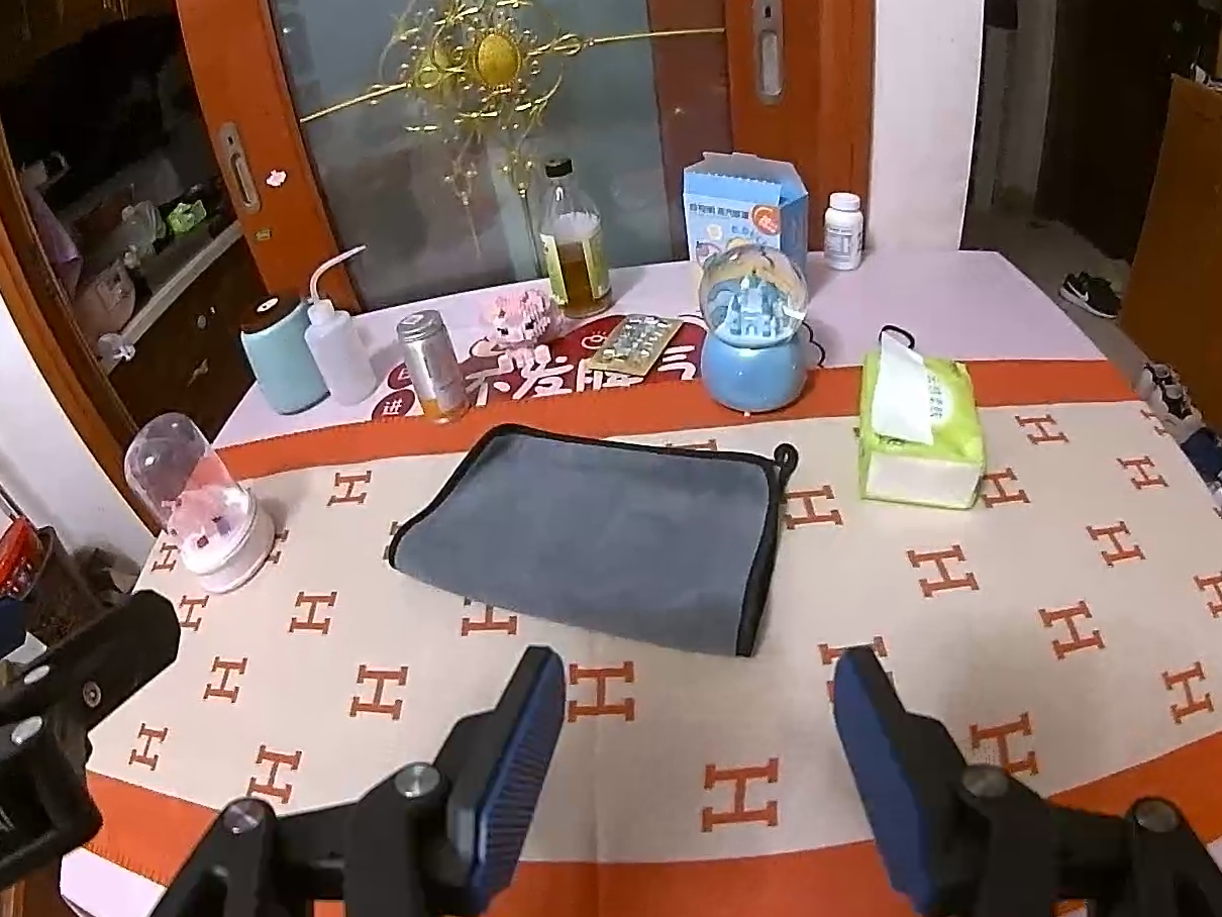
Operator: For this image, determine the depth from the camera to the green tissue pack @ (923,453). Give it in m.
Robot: It's about 0.457 m away.
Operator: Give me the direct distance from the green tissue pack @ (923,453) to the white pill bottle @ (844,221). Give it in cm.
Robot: Approximately 42.6 cm.
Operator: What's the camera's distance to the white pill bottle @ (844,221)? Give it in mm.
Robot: Roughly 731 mm from the viewpoint.
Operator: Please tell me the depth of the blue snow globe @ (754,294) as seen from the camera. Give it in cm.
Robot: I'd say 52.4 cm.
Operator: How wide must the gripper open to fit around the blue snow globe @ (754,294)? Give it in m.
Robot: I'd estimate 0.086 m.
